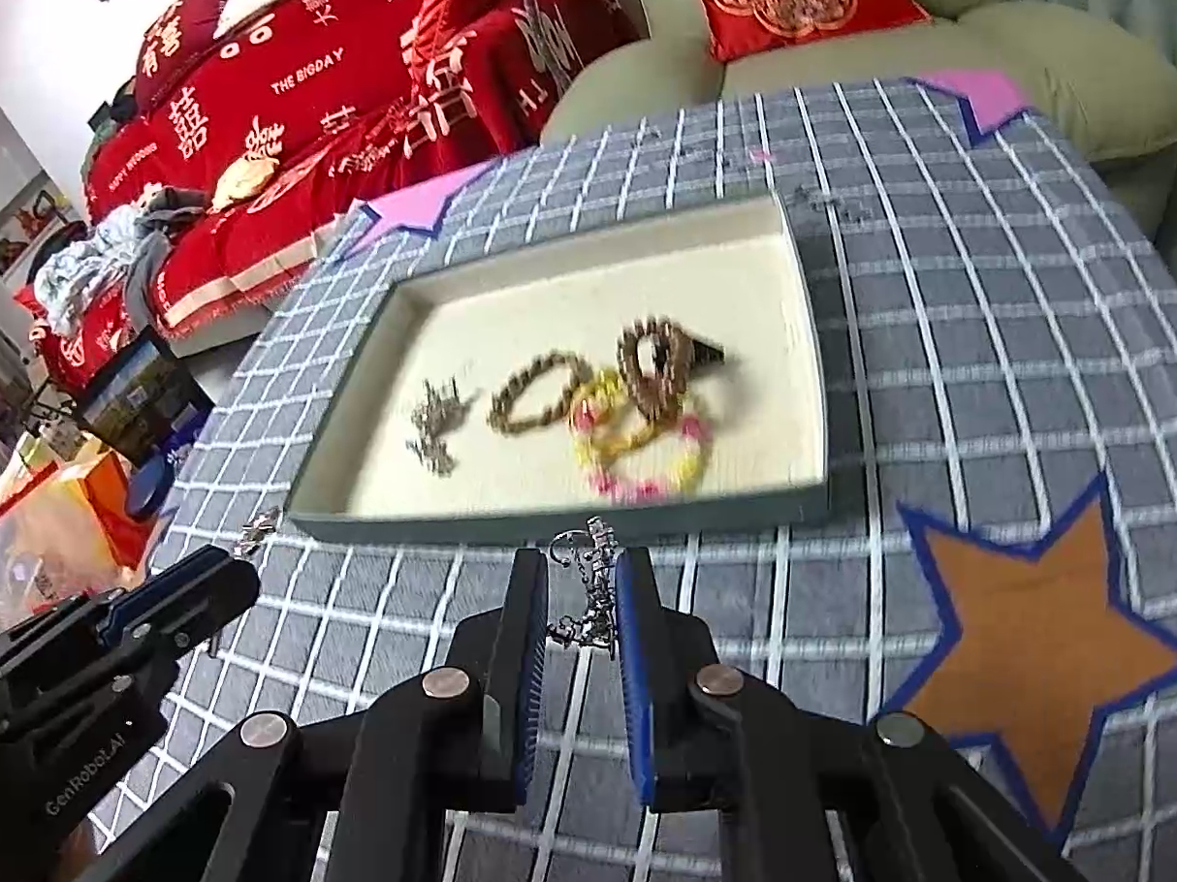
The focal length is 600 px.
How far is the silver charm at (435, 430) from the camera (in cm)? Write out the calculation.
Real span: about 4.9 cm
Opposite edges: (426, 468), (445, 392)
Span in pixels = sqrt((445 - 426)^2 + (468 - 392)^2) = 78 px
Distance = focal length * real span / span in pixels = 600 * 4.9 / 78 = 37.7 cm
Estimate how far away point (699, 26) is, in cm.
95.1
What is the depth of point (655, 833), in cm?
18.0
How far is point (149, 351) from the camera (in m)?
0.67
